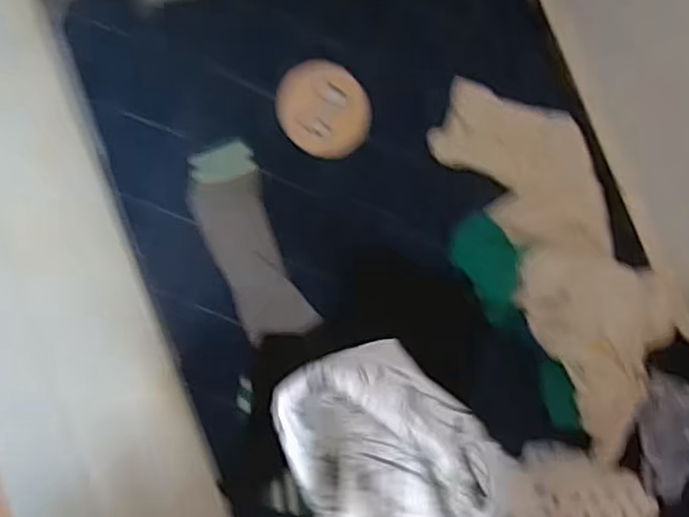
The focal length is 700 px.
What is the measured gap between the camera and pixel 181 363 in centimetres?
84.7

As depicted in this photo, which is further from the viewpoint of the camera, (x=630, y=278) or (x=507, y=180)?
(x=507, y=180)

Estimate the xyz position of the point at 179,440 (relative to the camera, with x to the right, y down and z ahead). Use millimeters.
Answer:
(-226, 248, 952)

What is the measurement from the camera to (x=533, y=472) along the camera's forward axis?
0.846 meters

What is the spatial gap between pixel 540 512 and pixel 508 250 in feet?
1.022

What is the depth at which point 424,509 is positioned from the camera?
1.607ft

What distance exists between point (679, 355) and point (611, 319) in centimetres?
12.9

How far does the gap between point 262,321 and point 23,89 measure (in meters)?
0.416

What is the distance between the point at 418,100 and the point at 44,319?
1.811ft

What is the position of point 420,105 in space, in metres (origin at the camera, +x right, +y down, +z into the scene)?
(0.097, -0.196, 0.890)

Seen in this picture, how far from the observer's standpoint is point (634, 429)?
32.10 inches

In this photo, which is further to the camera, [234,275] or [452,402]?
[234,275]

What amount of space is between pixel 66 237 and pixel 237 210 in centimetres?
23.9

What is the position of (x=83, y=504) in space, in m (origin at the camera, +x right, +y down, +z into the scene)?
(-0.328, 0.308, 0.873)

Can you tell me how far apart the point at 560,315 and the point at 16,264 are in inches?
25.84

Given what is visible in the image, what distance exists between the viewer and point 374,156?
88.7 centimetres

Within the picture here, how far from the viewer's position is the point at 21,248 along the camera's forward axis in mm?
865

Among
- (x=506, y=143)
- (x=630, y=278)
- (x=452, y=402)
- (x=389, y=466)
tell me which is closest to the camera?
(x=389, y=466)

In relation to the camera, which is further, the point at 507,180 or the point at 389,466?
the point at 507,180

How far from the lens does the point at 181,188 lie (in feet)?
2.776

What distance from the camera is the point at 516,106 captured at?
2.860 ft

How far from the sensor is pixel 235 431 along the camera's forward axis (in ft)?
2.695

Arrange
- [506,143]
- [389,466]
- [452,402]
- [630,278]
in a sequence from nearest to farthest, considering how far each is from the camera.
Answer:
[389,466] → [452,402] → [630,278] → [506,143]
